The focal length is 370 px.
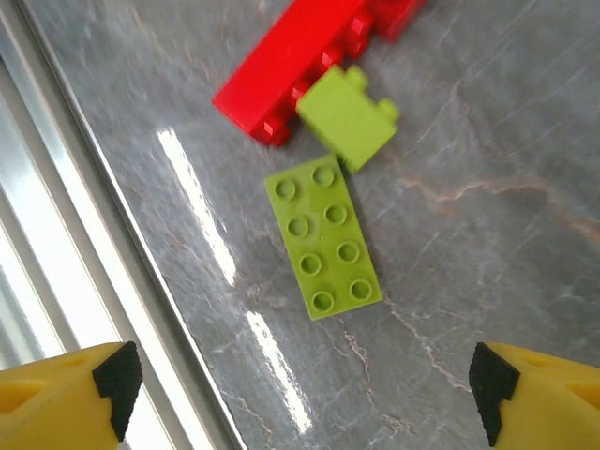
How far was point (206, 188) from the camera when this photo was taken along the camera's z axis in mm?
165

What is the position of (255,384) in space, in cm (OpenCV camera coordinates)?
(-2.2, 7.5, 16.8)

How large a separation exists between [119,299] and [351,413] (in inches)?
4.71

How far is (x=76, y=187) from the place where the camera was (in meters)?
0.171

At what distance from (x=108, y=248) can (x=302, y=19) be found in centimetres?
13.1

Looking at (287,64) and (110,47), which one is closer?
(287,64)

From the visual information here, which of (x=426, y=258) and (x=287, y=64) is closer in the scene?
(x=287, y=64)

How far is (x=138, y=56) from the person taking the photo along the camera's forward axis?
164mm

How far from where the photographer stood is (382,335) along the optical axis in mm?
161

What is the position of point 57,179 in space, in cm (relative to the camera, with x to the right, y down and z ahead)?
(-11.7, -2.0, 17.2)

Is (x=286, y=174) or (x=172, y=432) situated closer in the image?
(x=286, y=174)

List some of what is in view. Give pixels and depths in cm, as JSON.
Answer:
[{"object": "eight-stud lime plate", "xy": [323, 239], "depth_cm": 15.1}]

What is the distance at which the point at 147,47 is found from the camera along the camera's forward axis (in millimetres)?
164

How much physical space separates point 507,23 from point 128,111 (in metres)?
0.167

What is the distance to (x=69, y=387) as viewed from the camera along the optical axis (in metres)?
0.068

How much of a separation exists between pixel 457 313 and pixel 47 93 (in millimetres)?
211

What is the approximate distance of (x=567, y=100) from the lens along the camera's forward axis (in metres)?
0.147

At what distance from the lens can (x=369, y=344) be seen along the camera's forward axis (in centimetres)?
16.1
